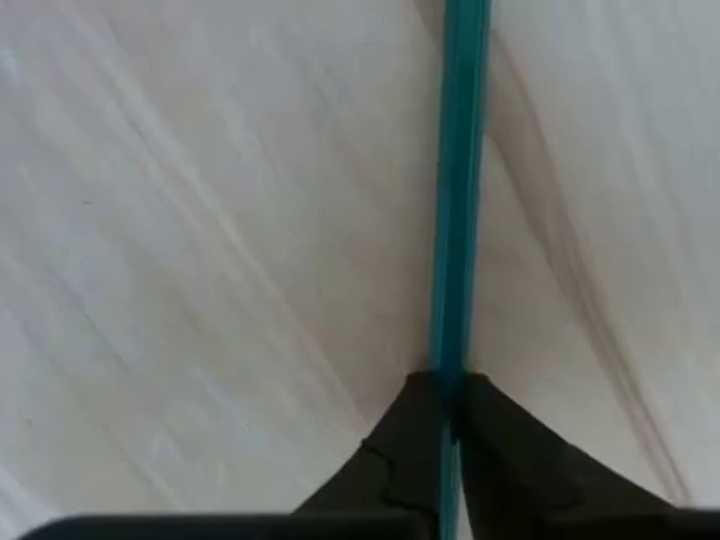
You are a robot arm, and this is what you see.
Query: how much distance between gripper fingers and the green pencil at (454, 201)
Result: Approximately 4.2 cm
